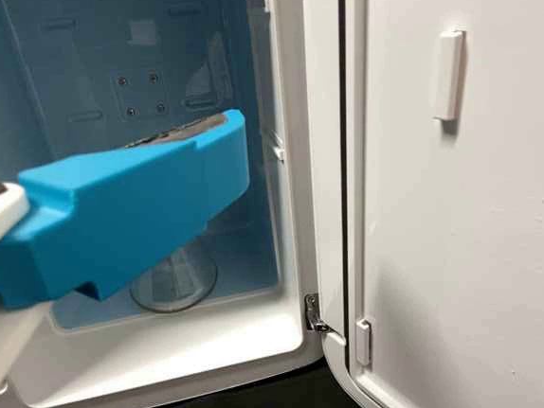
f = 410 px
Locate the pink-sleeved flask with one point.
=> I don't see a pink-sleeved flask.
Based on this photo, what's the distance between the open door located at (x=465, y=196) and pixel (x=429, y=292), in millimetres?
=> Straight line: 62 millimeters.
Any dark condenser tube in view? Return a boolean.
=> false
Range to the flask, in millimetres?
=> It's roughly 435 millimeters from the lens.
